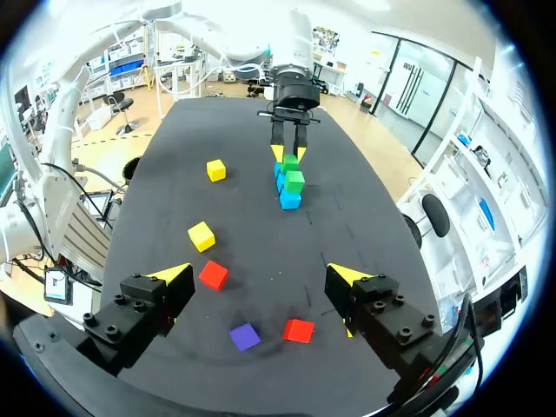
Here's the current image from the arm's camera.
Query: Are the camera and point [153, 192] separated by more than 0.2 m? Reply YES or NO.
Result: YES
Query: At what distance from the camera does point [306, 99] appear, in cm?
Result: Approximately 27.5 cm
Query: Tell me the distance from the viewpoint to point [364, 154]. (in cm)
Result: Approximately 217.3 cm
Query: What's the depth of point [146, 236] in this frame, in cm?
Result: Approximately 26.6 cm
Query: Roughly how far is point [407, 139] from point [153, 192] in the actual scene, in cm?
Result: Approximately 428.8 cm
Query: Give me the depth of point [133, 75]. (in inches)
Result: Approximately 105.9 in
